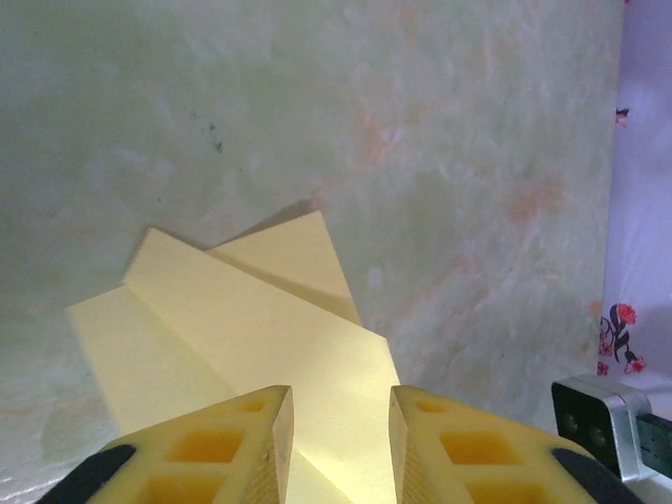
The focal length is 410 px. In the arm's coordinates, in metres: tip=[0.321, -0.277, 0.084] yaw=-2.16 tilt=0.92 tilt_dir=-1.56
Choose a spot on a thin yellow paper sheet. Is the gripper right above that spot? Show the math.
Thin yellow paper sheet: pixel (259, 335)
Going straight down, the gripper lands at: (194, 329)
Gap right in the picture ≈ 0.022 m
Gap up in the picture ≈ -0.004 m
Picture right, in the arm's axes = (cos(yaw), sin(yaw)) = (cos(-2.16), sin(-2.16)) = (-0.556, -0.831)
Picture up, in the arm's axes = (-sin(yaw), cos(yaw)) = (0.831, -0.556)
Move = gap right * picture right + gap up * picture up = 0.022 * (-0.556, -0.831) + (-0.004) * (0.831, -0.556) = (-0.016, -0.016) m
Target = tip + move = (0.321, -0.277) + (-0.016, -0.016) = (0.305, -0.293) m
Distance to move = sqrt((-0.016)^2 + (-0.016)^2) = 0.023 m
Lined up (within 0.02 m)? 0.023 >= 0.02, so no
